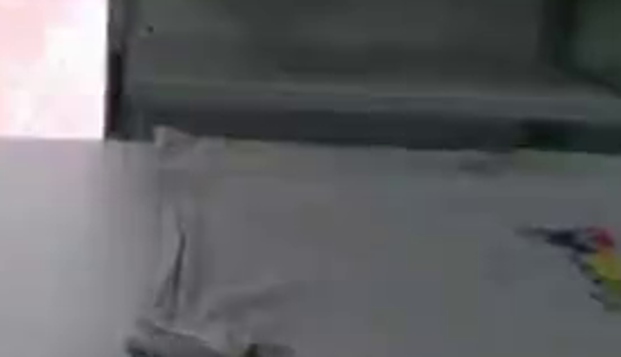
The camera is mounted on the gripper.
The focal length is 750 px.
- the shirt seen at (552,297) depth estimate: 0.46 metres
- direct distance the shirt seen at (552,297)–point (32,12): 1.44 metres
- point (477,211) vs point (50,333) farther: point (477,211)
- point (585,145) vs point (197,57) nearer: point (197,57)
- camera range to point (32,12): 1.60 metres
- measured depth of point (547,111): 1.32 metres
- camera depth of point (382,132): 1.62 metres
